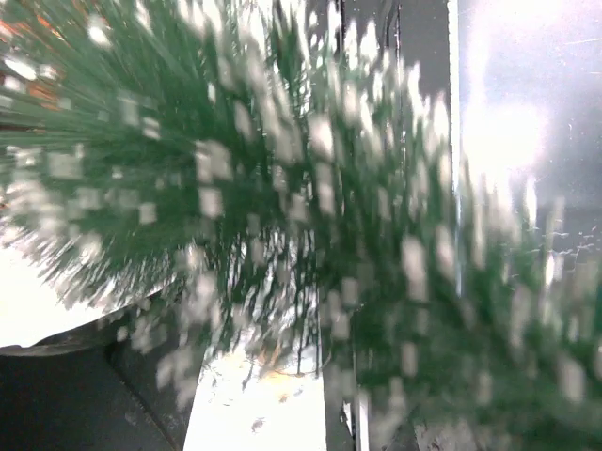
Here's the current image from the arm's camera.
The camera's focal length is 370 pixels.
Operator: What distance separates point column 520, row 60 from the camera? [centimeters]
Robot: Approximately 41.9 cm.
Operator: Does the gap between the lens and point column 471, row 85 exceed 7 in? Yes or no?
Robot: Yes.
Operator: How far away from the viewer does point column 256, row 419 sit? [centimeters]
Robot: Approximately 42.0 cm.
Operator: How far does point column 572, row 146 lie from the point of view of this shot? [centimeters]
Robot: Approximately 43.5 cm.
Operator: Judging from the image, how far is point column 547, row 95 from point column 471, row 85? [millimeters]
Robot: Approximately 96 mm.
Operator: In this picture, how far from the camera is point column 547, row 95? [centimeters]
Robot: Approximately 42.6 cm.
